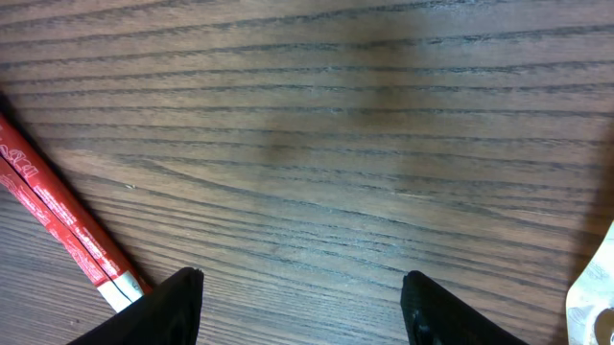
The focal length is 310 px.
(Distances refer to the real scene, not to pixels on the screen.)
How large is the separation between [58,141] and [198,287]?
0.358ft

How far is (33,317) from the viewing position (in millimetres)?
200

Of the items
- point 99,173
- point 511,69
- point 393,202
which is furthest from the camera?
point 99,173

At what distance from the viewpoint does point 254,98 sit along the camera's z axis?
11.7 centimetres

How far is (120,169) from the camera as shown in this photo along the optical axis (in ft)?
0.468

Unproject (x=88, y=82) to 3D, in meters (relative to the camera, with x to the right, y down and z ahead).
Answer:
(-0.091, -0.037, 0.130)

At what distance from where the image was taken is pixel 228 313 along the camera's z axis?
0.161 meters

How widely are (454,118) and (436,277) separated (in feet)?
0.218

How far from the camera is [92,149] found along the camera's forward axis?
0.142m

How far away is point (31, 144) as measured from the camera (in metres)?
0.148

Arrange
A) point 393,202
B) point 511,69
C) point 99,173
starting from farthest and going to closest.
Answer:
point 99,173 → point 393,202 → point 511,69

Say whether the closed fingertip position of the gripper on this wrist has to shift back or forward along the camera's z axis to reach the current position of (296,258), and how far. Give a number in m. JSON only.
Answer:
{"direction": "forward", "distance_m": 0.045}

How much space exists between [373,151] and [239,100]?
54 mm

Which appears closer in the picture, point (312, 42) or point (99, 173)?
point (312, 42)

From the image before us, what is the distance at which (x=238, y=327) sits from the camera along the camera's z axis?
16.4cm

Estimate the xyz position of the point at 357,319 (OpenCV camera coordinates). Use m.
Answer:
(0.025, 0.070, 0.145)

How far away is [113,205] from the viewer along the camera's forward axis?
0.151 metres

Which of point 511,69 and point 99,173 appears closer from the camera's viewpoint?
point 511,69

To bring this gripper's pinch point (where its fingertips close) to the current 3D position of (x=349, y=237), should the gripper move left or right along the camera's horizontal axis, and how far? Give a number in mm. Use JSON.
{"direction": "right", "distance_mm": 19}

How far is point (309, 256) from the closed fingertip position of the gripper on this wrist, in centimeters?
4.3

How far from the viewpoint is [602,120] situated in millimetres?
96

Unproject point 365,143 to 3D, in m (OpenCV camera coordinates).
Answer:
(0.022, -0.010, 0.115)

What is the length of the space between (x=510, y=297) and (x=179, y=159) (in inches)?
5.85

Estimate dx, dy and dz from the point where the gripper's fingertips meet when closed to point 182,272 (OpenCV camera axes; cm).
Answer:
(-3.4, -0.7, -0.8)

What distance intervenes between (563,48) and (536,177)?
0.042 m

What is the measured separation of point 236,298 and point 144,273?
0.171 ft

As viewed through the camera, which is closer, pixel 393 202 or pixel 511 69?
pixel 511 69
